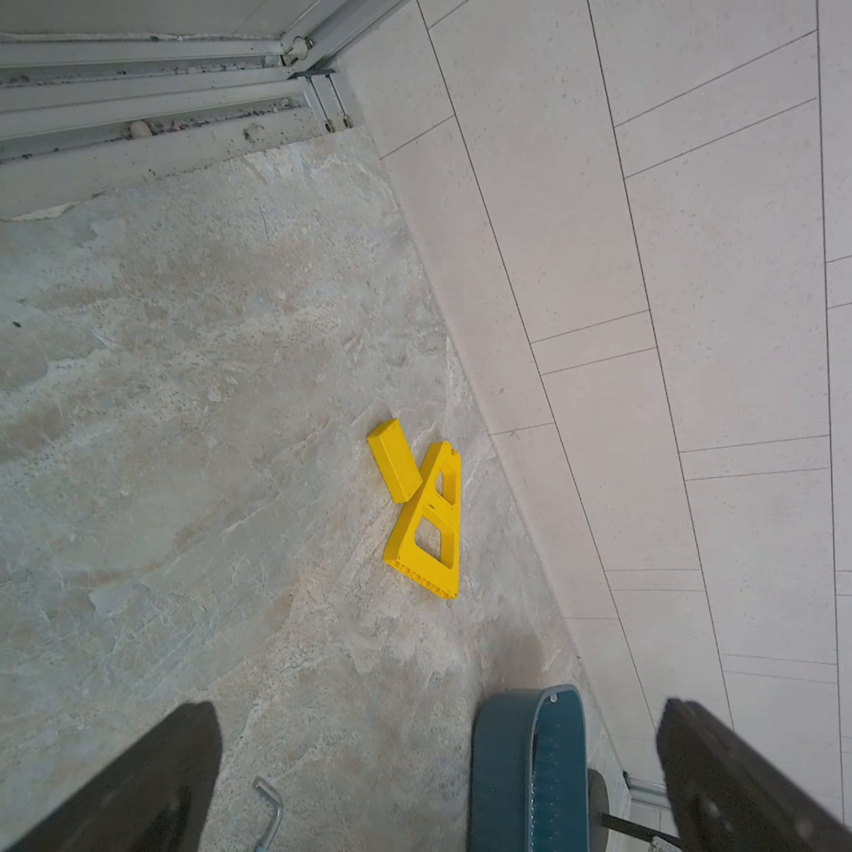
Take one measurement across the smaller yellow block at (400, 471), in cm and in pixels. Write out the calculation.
Real span: about 6.3 cm
Opposite edges: (380, 424), (411, 497)
Span in pixels = sqrt((411 - 380)^2 + (497 - 424)^2) = 79 px
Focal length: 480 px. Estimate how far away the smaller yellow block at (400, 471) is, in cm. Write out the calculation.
Depth = focal length * real span / span in pixels = 480 * 6.3 / 79 = 38.3 cm
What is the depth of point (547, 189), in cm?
43.2
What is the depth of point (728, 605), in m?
0.611
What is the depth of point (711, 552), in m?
0.575
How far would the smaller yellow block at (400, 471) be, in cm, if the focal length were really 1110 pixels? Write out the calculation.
Depth = focal length * real span / span in pixels = 1110 * 6.3 / 79 = 88.5 cm
